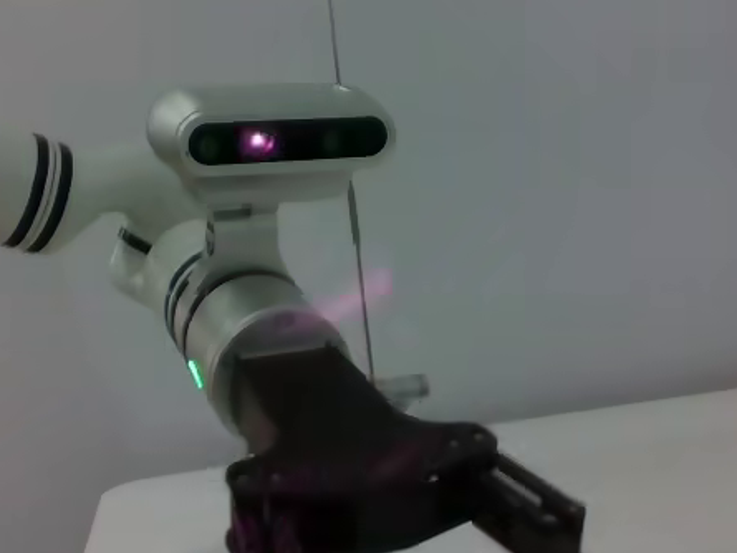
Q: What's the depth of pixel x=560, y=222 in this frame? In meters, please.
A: 0.81
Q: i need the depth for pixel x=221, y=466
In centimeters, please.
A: 82
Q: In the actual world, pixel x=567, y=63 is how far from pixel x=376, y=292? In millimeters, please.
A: 230
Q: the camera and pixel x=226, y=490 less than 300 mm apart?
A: no
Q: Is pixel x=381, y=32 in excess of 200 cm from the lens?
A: no
